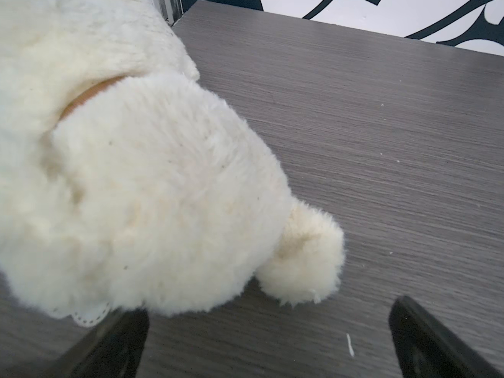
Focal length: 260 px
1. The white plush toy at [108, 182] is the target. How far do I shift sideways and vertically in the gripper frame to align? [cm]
The sideways and vertical offset from the gripper's axis to the white plush toy at [108, 182] is 5.0 cm to the left and 4.7 cm up.
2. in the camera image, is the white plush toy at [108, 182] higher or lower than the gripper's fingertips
In the camera image, the white plush toy at [108, 182] appears higher than the gripper's fingertips.
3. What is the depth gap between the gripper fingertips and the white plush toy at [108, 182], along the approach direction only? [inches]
That'd be 0.4 in.
